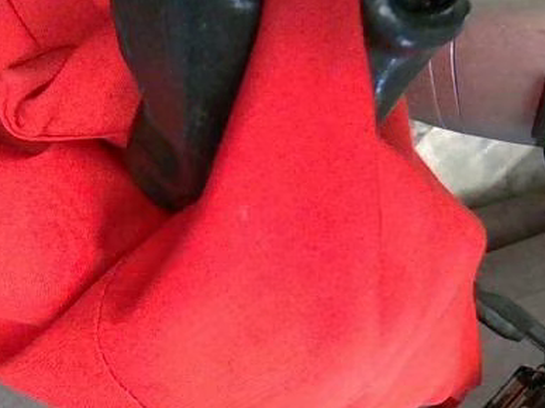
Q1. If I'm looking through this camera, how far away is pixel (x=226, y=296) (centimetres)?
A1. about 6.8 cm

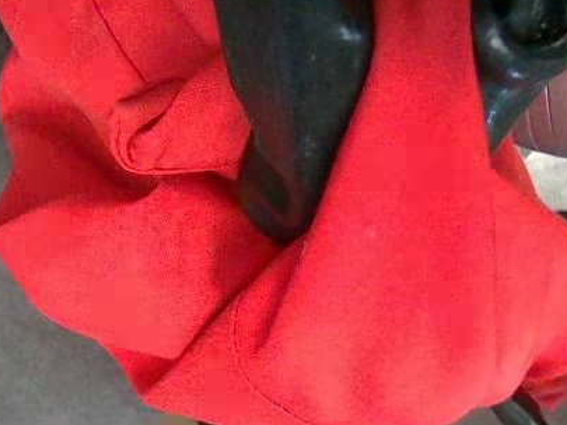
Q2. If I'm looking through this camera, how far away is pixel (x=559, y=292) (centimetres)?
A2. about 9.0 cm

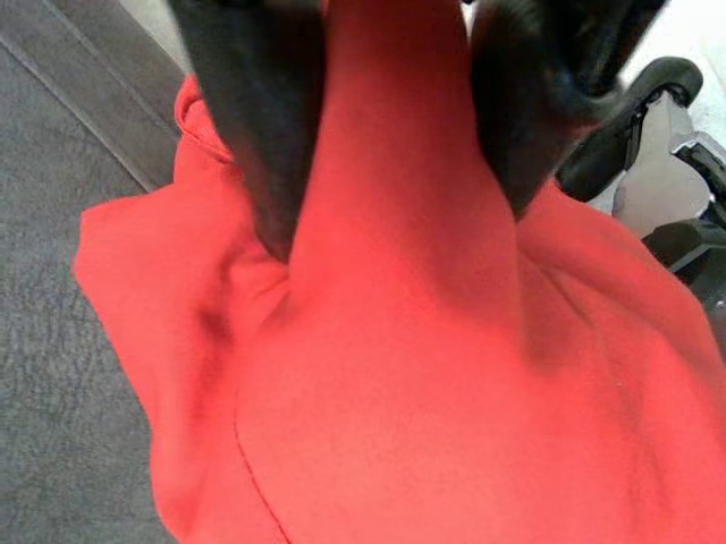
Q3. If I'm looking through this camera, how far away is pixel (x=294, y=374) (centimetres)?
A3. about 6.2 cm

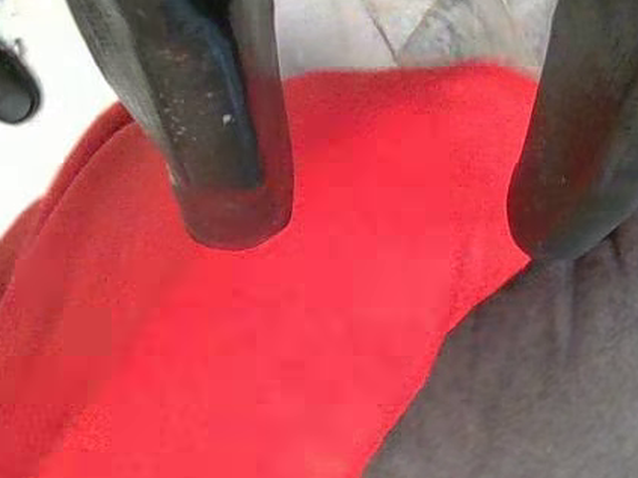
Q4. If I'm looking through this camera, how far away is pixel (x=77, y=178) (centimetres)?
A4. about 27.9 cm

